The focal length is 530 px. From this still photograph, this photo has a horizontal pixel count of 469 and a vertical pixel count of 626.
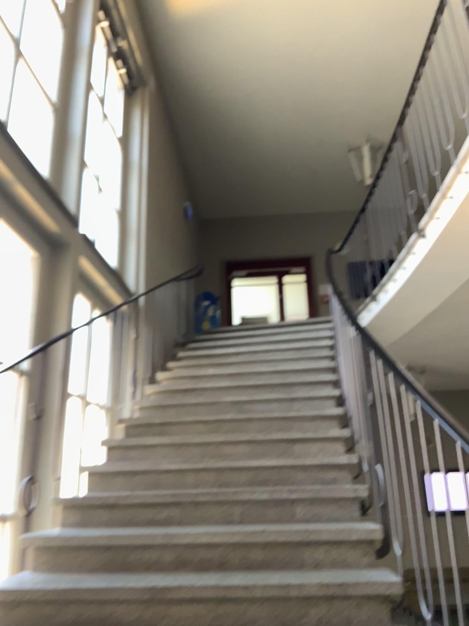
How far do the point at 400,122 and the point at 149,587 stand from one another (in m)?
3.71

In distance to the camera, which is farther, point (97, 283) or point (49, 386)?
point (97, 283)

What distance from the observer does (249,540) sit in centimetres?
229

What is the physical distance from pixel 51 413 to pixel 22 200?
1.36 metres

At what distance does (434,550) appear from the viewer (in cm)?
151

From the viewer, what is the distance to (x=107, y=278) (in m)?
4.57

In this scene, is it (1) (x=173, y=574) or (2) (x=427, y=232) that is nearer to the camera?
(1) (x=173, y=574)

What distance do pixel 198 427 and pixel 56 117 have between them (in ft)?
8.41

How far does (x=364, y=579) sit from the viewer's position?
6.54 feet

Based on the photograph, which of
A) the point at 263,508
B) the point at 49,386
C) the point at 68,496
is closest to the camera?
the point at 263,508

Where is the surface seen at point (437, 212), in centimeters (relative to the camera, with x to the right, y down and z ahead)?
(137, -63, 356)

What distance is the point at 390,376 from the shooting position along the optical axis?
2.06 meters

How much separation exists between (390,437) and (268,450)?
1254 millimetres

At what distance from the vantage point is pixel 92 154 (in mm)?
4465

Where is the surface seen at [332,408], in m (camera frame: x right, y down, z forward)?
(0.70, 0.72, 3.74)

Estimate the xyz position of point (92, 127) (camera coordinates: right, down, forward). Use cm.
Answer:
(-119, -152, 447)

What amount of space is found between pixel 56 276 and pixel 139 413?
1159mm

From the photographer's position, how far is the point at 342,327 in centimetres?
294

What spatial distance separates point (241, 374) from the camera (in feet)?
15.2

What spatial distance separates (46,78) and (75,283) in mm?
1568

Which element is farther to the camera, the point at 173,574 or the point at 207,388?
the point at 207,388

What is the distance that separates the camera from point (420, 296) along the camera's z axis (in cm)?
462

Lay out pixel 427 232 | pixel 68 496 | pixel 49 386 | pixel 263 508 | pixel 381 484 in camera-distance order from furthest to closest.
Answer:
pixel 427 232 → pixel 49 386 → pixel 68 496 → pixel 263 508 → pixel 381 484
